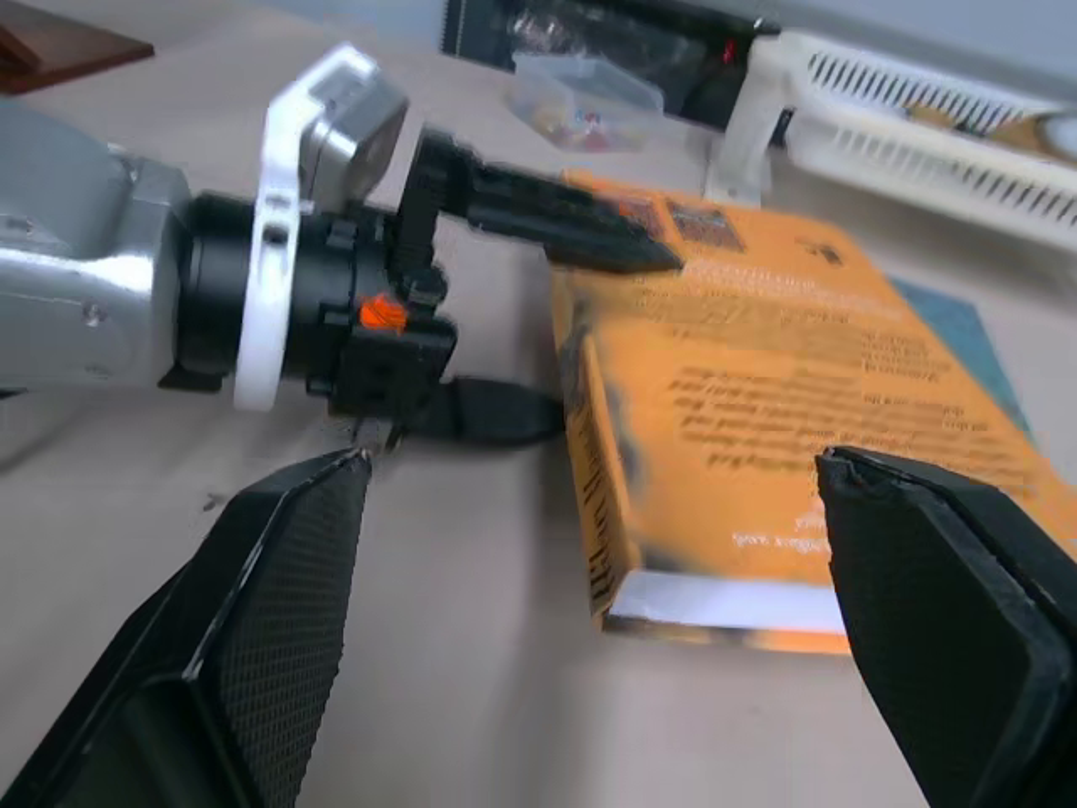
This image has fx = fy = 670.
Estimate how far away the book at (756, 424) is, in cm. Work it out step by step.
Physical size ≈ 17.4 cm
Edges: (566, 397), (1049, 466)
Size in pixels = √((1049 - 566)² + (466 - 397)²) = 488 px
Distance from the camera = focal length × physical size / size in pixels = 670 × 17.4 / 488 = 23.9 cm
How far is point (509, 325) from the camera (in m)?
0.321
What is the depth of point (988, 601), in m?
0.063
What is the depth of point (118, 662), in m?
0.060
